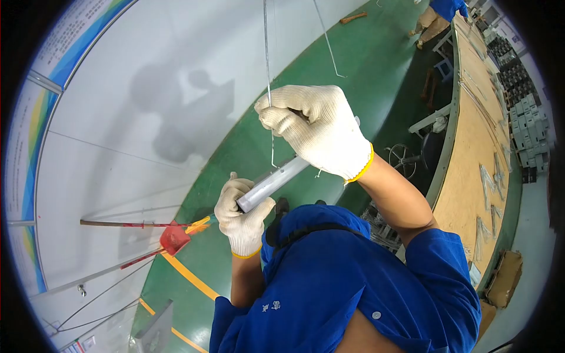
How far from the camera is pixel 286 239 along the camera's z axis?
1.508ft

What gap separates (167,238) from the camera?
1.318m

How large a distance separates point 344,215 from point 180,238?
1420 mm

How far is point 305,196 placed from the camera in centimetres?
134.6

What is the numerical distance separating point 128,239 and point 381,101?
2308 millimetres

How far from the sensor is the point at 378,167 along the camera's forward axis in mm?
197

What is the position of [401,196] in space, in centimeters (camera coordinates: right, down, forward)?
(17.1, 1.3, 22.2)

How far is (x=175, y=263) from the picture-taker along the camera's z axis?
4.134ft

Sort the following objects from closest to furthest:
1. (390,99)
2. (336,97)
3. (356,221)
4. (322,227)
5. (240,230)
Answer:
(336,97), (240,230), (322,227), (356,221), (390,99)

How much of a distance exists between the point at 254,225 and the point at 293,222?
0.839 ft

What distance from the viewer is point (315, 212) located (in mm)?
512

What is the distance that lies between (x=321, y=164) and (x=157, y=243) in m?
1.597

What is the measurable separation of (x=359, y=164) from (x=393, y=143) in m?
1.527

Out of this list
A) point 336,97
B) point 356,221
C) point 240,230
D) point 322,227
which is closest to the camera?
point 336,97

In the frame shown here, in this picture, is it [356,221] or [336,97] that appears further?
[356,221]

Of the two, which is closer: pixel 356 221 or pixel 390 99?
pixel 356 221

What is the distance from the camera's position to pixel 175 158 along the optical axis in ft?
3.126

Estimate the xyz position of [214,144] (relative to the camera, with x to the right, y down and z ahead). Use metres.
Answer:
(-0.520, -0.319, 1.277)

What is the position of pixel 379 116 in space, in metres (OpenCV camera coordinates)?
(0.896, -0.658, 1.423)

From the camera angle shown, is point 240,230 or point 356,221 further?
point 356,221

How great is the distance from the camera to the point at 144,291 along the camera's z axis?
123.7 centimetres

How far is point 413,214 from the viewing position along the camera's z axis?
0.775 ft

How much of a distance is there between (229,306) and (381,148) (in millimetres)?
1580
